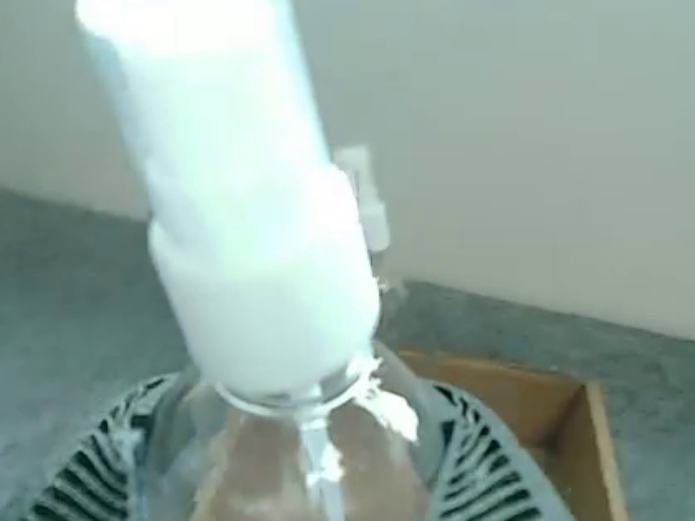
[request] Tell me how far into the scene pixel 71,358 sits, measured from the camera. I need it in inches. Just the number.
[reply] 15.4
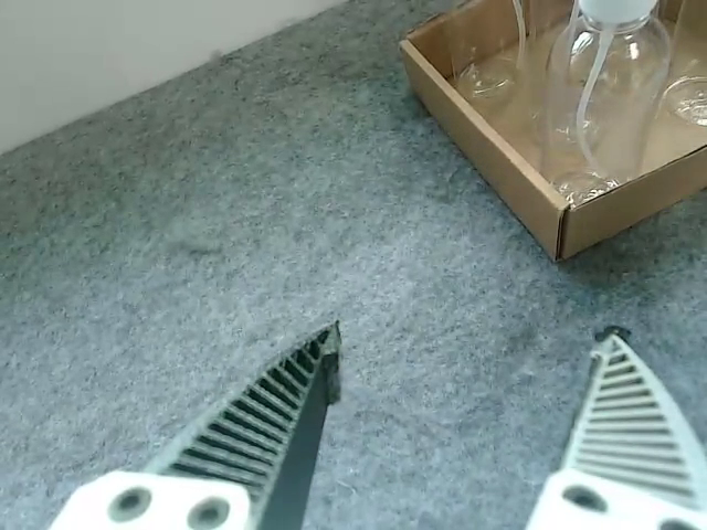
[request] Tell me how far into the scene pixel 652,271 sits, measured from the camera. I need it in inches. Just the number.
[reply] 8.8
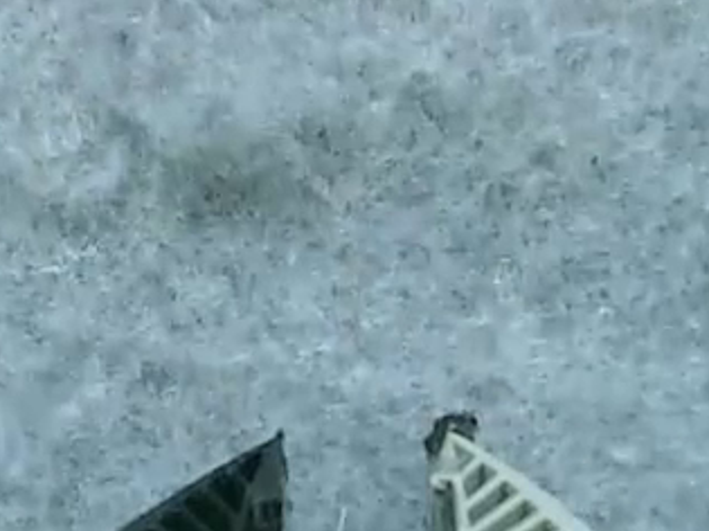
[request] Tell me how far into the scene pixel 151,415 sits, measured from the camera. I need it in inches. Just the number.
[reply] 5.5
